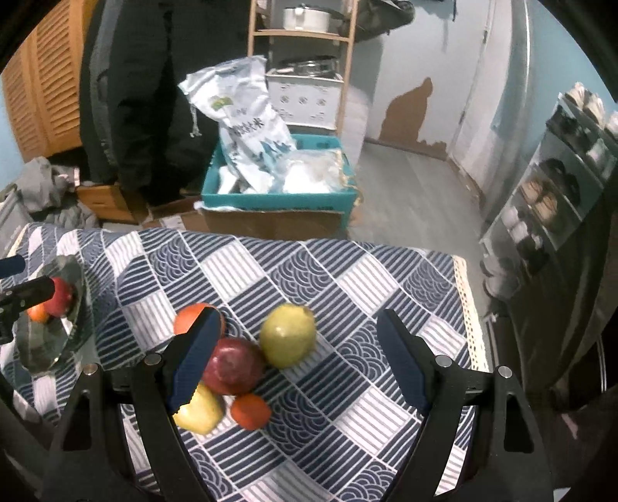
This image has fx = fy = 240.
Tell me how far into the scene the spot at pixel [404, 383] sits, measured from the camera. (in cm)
Approximately 7.4 centimeters.

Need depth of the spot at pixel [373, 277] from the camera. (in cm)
35.8 centimeters or so.

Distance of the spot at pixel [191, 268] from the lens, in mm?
Somewhere near 349 millimeters.

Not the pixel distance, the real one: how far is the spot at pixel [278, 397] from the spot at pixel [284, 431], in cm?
roughly 4.6 centimeters

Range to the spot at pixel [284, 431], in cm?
The camera is 22.7 centimeters from the spot at pixel [284, 431].

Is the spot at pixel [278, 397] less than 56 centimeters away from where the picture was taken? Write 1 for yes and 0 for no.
1

